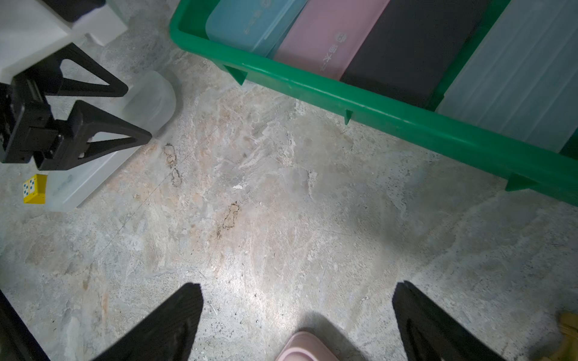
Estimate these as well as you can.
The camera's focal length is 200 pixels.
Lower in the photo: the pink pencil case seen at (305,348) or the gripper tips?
the pink pencil case seen at (305,348)

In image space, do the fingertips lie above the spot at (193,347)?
yes

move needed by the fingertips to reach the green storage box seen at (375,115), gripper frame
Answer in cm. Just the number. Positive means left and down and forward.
(-5.3, -6.3, 7.5)

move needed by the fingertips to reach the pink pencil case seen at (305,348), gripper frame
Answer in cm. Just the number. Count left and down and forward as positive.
(-0.8, 8.5, 2.0)

